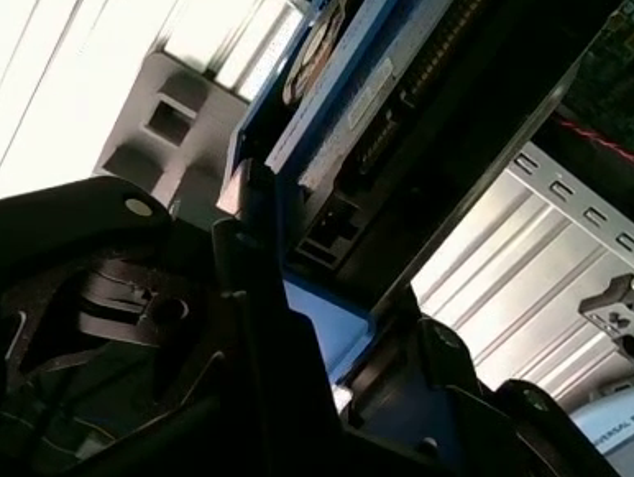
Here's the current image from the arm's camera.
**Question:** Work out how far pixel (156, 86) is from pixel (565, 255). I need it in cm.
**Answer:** approximately 32.9 cm

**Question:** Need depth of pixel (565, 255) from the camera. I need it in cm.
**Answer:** approximately 51.3 cm

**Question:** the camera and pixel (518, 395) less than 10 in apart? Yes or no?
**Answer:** yes

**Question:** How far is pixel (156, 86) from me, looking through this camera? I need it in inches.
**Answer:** approximately 17.5 in

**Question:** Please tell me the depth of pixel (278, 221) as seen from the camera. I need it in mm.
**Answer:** approximately 135 mm

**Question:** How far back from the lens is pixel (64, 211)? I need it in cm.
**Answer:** approximately 9.5 cm

